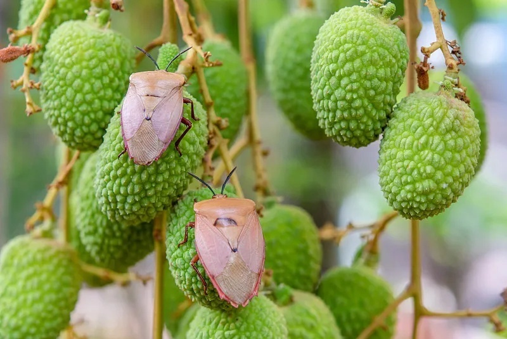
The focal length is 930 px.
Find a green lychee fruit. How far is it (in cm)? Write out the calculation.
Pixel: (83, 80)
Endpoints: (72, 147), (95, 17)
Size in the image = sqrt((95 - 72)^2 + (147 - 17)^2) = 132 px
Real size ≈ 3.1 cm
Distance = focal length * real size / size in the image = 930 * 3.1 / 132 = 21.8 cm
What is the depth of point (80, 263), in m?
0.254
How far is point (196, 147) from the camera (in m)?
0.207
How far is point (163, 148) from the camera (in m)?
0.197
